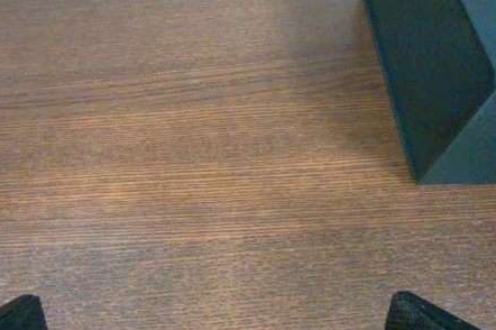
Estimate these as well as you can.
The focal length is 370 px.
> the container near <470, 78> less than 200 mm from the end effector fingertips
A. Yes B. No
A
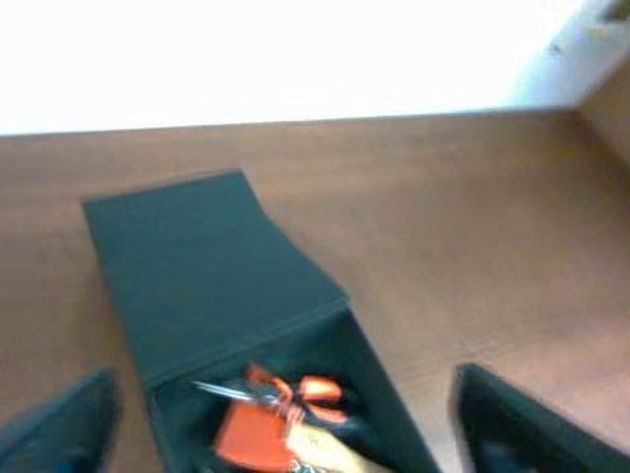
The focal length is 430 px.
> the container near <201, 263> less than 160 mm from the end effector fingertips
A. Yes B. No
B
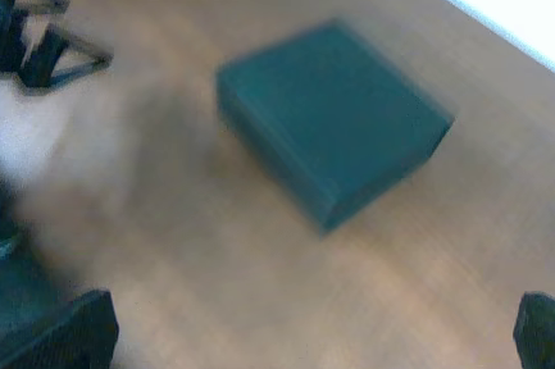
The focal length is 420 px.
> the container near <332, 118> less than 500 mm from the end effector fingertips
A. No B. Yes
B
